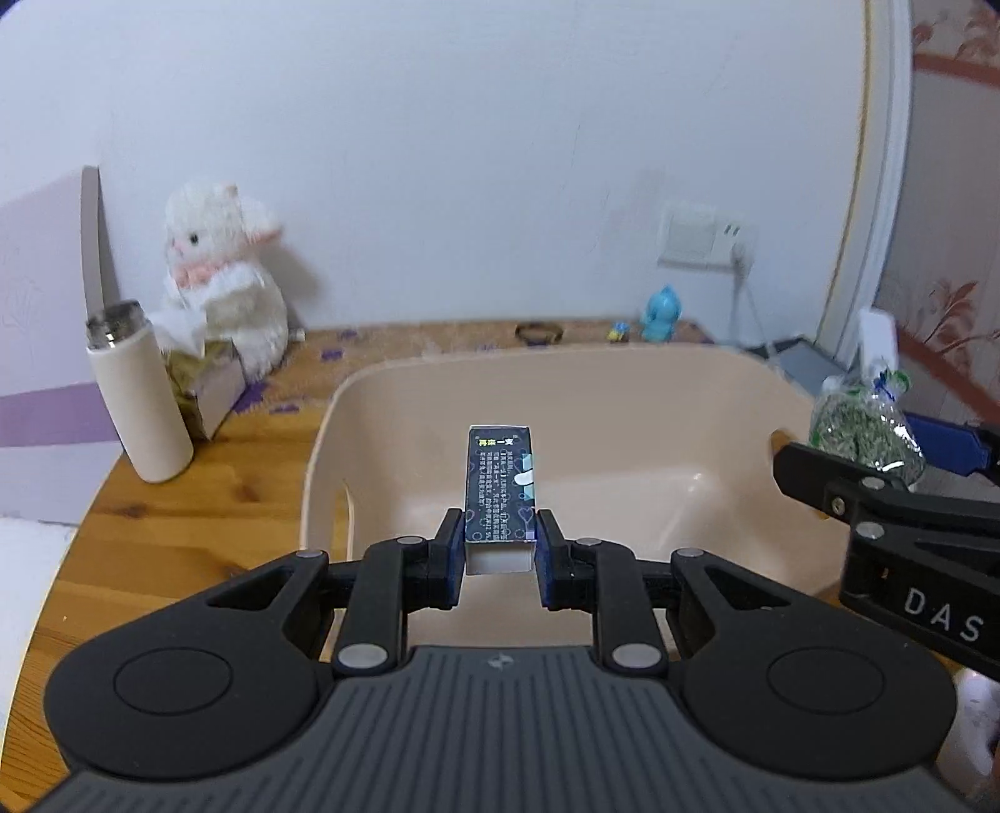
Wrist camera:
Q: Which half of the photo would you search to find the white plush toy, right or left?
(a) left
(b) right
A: (a) left
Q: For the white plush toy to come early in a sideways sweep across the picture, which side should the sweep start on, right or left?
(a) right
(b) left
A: (b) left
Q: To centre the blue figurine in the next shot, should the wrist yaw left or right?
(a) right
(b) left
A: (a) right
